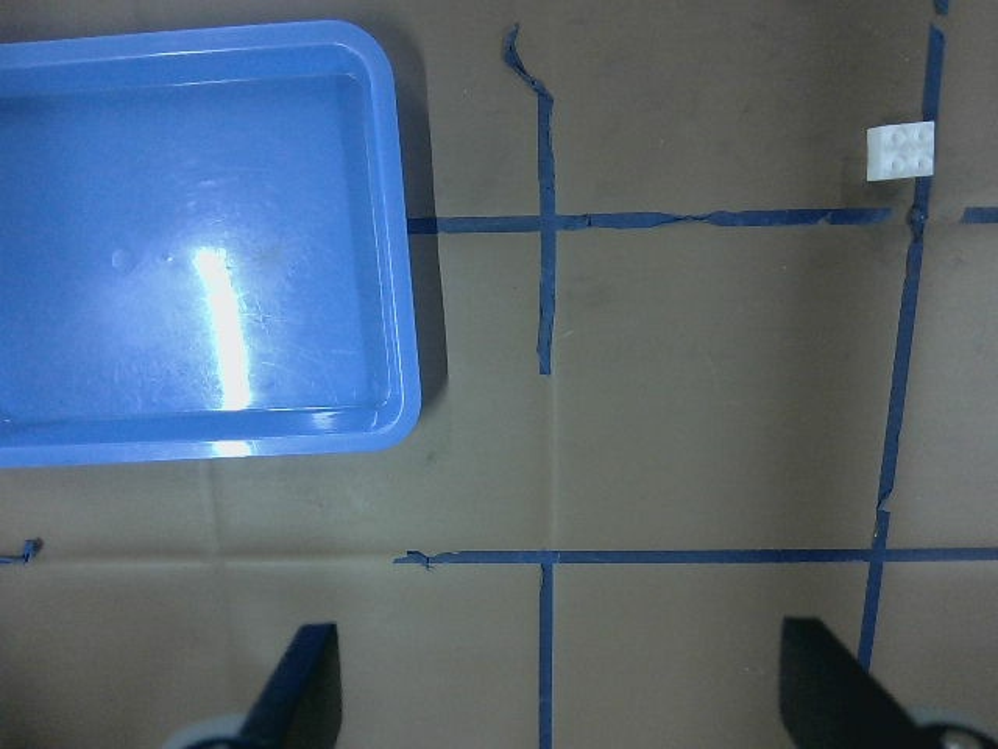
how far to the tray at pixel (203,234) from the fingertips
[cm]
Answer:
41.1
